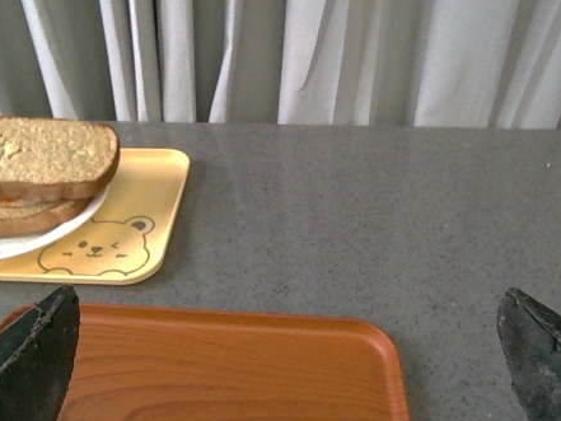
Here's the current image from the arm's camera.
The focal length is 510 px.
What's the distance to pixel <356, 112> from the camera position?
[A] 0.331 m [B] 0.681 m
[B]

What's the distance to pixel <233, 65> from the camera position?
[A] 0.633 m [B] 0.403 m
[A]

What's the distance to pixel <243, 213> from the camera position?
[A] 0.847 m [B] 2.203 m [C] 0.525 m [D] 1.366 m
[C]

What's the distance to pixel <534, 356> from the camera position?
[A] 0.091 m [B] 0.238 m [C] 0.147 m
[A]

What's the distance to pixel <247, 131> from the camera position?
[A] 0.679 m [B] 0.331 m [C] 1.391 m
[A]

